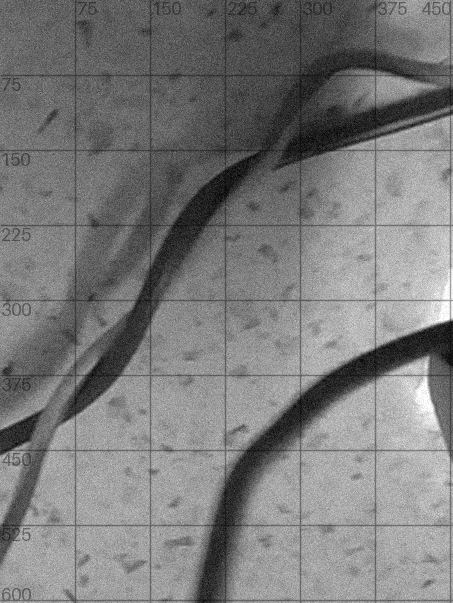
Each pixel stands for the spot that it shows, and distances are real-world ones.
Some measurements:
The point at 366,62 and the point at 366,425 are 2.3 inches apart.
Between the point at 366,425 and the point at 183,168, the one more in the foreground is the point at 183,168.
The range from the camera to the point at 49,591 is 5.6 inches.
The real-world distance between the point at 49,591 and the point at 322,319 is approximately 2.5 inches.
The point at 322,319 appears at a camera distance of 5.1 inches.
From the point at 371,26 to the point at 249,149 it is 0.9 inches.
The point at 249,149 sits 4.5 inches from the camera.
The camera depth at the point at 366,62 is 4.4 inches.
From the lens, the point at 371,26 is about 4.3 inches away.
